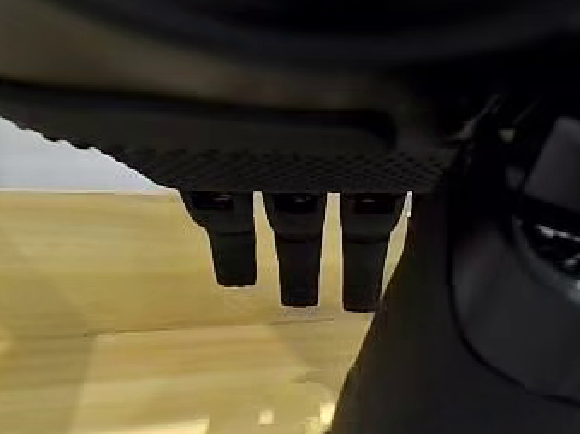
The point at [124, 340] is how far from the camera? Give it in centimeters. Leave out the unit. 31.3
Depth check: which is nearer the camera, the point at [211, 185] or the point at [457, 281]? point at [457, 281]
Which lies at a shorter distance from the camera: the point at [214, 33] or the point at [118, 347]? point at [214, 33]
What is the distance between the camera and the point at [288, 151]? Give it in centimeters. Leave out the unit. 7.0
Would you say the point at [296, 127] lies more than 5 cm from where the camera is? Yep.
